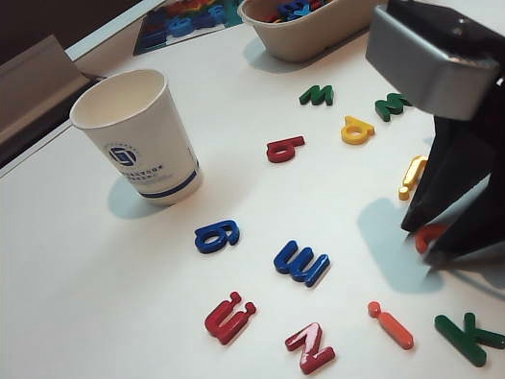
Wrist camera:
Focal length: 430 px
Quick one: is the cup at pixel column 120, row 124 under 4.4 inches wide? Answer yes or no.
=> Yes
